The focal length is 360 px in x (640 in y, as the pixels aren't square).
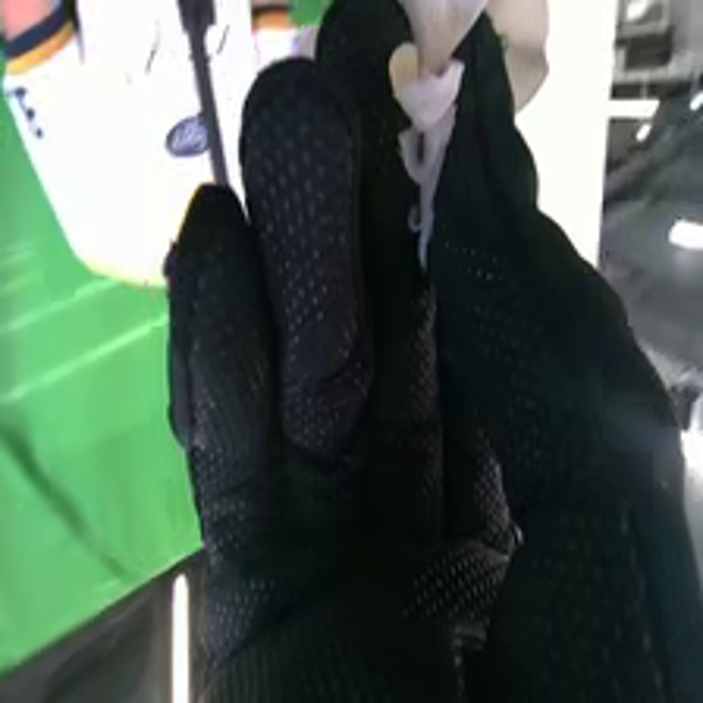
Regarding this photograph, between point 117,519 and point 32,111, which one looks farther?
point 117,519

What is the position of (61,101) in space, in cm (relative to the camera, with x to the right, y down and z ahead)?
(-49.1, -23.3, 58.8)

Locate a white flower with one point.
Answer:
[425, 98]

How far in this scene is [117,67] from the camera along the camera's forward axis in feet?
2.000

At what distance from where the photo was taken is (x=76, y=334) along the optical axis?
3.955 feet

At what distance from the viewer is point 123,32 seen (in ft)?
1.949

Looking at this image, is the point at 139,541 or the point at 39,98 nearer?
the point at 39,98

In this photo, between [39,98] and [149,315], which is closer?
[39,98]

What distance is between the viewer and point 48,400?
120.7 cm

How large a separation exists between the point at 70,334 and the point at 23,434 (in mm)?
247

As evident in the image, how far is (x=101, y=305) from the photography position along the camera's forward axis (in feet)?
4.009

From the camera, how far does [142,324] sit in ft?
4.232

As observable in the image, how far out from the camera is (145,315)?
4.232 ft

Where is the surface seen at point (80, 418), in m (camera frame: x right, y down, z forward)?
(-0.986, 0.141, 1.260)

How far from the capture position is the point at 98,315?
1.224m

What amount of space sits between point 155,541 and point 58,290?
650 millimetres

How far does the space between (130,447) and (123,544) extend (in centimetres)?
24.5

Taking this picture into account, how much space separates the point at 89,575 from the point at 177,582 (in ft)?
4.984
